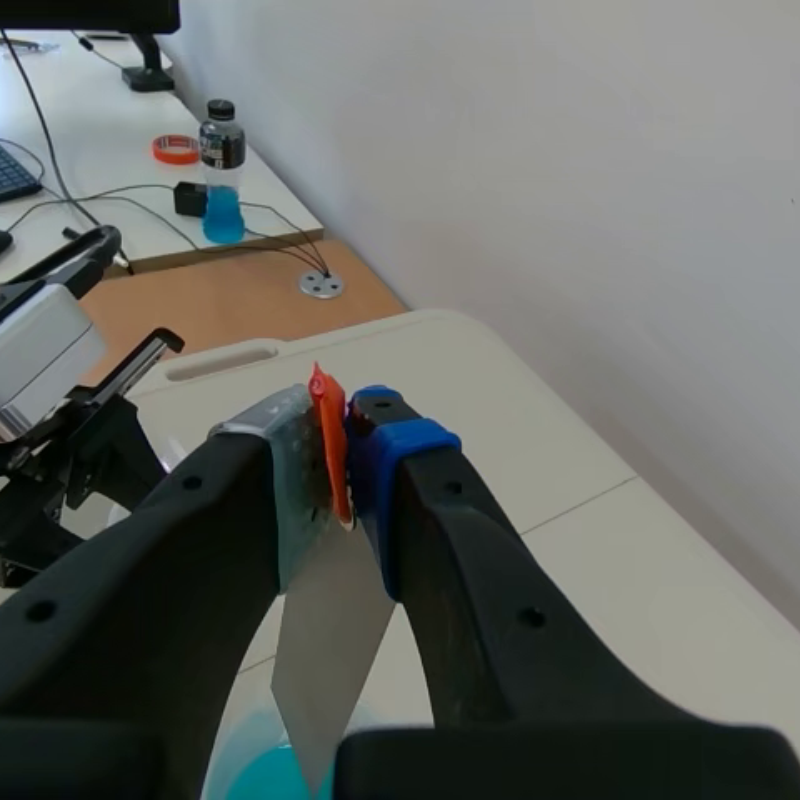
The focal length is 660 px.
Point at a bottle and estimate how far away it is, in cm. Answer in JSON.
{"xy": [222, 140], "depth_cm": 96.0}
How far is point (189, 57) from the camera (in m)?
1.50
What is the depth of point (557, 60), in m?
0.68
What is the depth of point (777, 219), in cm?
54.4
